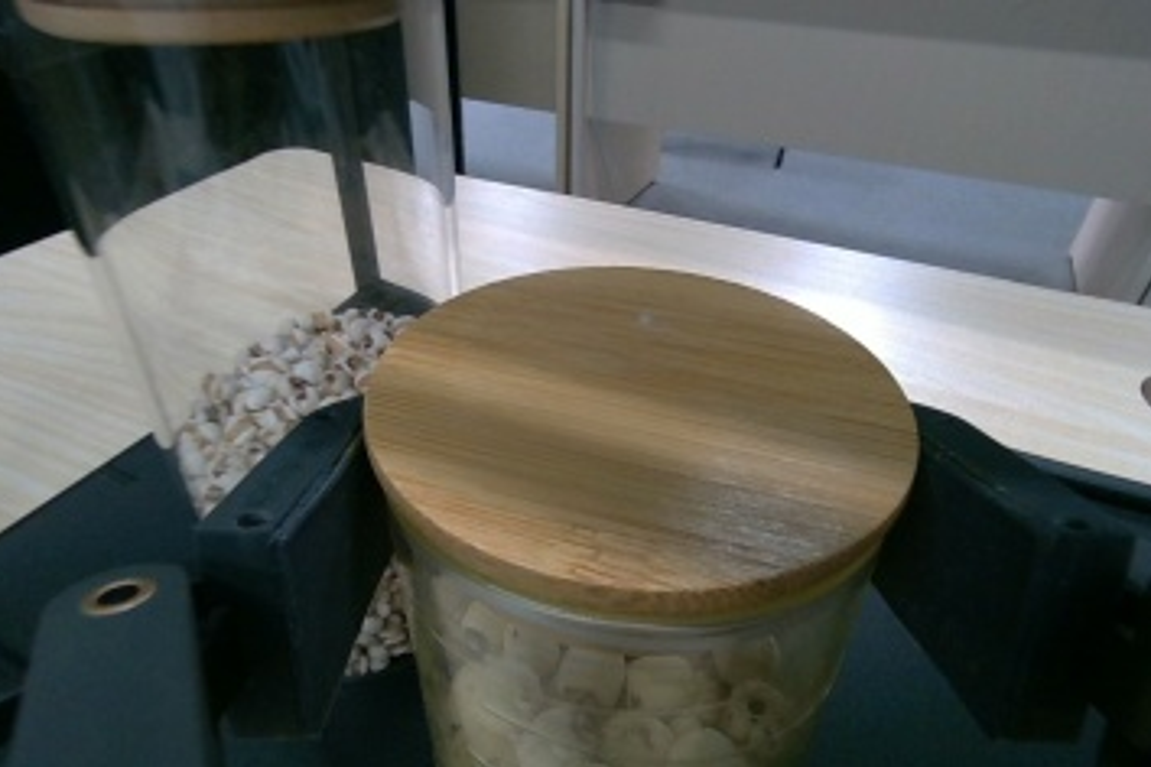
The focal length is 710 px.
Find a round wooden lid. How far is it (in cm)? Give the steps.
Pixel: (642, 437)
Opposite edges: (369, 446), (915, 446)
Size in the image = 915 − 369 = 546 px
Real size ≈ 6.2 cm
Distance = focal length × real size / size in the image = 710 × 6.2 / 546 = 8.1 cm
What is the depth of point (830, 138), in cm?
166.0
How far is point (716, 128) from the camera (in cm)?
178.2
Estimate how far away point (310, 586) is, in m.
0.071
